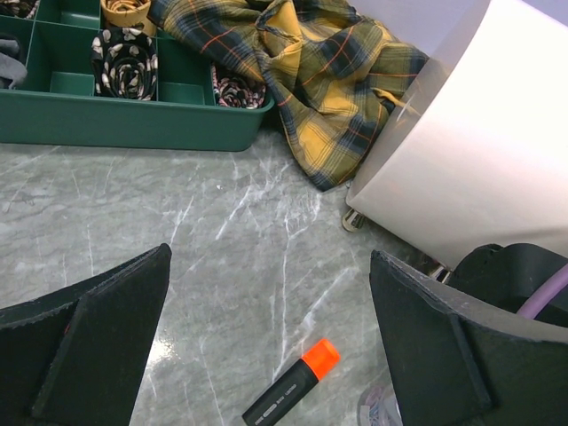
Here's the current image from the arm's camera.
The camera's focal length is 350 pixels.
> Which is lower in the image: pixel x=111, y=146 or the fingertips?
The fingertips
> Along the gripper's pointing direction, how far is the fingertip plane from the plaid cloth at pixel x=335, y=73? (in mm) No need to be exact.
323 mm
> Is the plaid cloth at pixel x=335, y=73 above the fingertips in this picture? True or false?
True
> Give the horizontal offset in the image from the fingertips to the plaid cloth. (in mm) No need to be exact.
66 mm right
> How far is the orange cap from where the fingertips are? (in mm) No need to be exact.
228 mm
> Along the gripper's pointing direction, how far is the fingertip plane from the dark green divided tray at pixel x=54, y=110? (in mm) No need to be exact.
195 mm
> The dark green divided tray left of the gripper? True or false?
True
